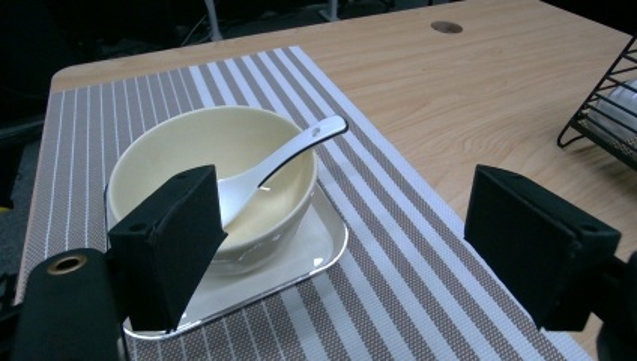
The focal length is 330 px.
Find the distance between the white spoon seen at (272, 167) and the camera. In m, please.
0.217 m.
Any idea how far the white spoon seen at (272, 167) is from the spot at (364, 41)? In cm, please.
33.3 cm.
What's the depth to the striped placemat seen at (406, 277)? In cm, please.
22.1 cm.
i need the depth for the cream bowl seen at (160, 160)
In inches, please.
8.8 in.
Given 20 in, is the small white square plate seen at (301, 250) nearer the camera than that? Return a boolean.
True
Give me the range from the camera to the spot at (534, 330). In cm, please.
19.9 cm.
